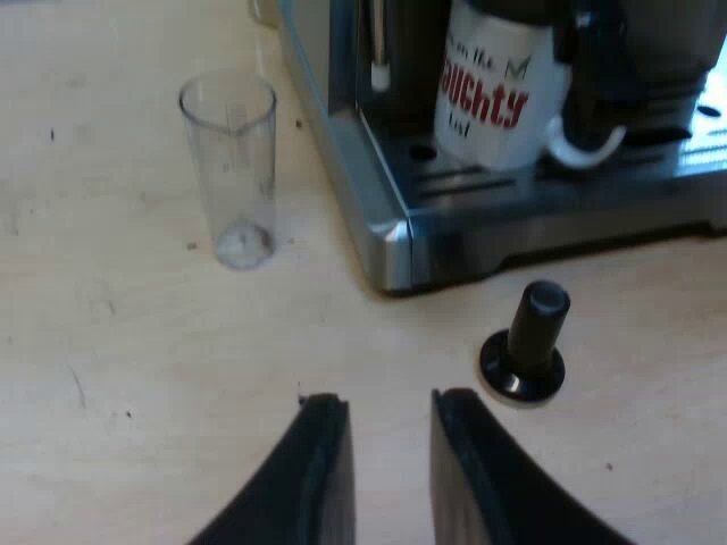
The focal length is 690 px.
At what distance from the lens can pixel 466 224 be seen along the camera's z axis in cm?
41.5

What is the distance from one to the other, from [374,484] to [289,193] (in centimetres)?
23.2

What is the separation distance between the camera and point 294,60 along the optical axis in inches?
21.74

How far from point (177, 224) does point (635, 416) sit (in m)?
0.317

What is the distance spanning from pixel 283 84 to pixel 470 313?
0.925 ft

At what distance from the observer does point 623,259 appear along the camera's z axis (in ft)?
1.573

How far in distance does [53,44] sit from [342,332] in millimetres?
401

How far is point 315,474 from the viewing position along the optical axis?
0.311 feet

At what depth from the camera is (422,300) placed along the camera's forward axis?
444 mm

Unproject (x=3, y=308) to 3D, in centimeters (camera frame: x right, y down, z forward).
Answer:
(-22.3, 1.1, 41.9)

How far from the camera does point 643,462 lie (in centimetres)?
37.9

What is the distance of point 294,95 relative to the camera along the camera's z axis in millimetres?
581

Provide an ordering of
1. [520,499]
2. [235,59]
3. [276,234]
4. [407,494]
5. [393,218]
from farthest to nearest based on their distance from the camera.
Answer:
1. [235,59]
2. [276,234]
3. [393,218]
4. [407,494]
5. [520,499]

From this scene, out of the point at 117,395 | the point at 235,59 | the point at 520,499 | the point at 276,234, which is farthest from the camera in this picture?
the point at 235,59

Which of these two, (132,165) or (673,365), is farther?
(132,165)

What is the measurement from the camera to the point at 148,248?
0.458m

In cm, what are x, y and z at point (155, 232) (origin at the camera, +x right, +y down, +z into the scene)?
(-14.7, -3.9, 46.8)

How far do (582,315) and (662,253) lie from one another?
0.091 m

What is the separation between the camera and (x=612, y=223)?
45.0cm

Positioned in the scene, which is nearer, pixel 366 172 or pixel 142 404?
pixel 142 404

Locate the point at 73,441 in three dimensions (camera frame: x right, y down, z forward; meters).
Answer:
(-0.158, 0.080, 0.365)

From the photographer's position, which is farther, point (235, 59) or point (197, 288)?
point (235, 59)

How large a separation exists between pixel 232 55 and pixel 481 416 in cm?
57.9
